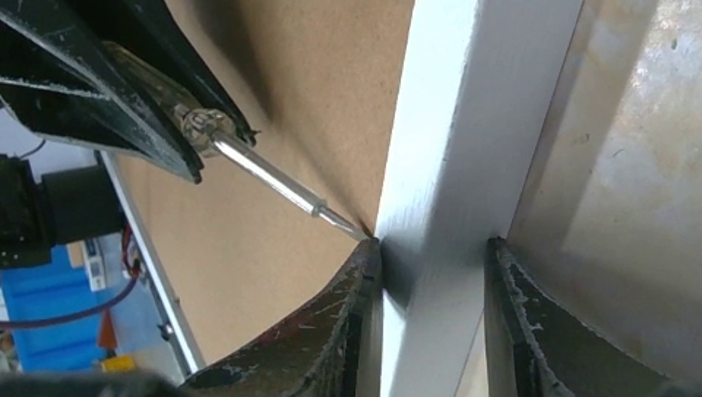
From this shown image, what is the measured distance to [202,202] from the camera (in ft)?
1.08

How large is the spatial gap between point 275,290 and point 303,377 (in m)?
0.18

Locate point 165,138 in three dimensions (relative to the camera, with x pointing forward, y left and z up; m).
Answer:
(0.194, 0.053, 0.018)

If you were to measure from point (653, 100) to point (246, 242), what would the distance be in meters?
0.20

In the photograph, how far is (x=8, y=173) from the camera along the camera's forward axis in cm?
54.3

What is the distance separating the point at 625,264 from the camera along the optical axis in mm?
115

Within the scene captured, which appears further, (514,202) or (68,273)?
(68,273)

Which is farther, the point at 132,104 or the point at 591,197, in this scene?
the point at 132,104

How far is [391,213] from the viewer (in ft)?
0.45

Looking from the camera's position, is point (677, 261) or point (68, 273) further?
point (68, 273)

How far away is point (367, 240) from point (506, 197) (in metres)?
0.03

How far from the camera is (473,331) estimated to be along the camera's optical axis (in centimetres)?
15.7

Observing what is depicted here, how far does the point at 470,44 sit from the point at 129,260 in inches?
22.29

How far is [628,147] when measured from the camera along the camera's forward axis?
10.8 cm

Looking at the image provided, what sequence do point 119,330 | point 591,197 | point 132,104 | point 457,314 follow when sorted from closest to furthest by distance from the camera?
point 591,197, point 457,314, point 132,104, point 119,330

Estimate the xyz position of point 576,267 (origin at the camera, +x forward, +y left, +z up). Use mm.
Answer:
(127, -47, -14)

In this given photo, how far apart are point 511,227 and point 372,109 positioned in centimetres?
4.5

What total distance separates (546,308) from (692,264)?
2.9 cm

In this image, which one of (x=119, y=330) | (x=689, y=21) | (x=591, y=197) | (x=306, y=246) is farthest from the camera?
(x=119, y=330)

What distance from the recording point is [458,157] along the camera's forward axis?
0.12 metres

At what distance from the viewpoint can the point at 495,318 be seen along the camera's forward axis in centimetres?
12.1

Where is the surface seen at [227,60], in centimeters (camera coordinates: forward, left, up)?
(25.4, 4.7, 5.4)

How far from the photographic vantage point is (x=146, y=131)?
19.7cm
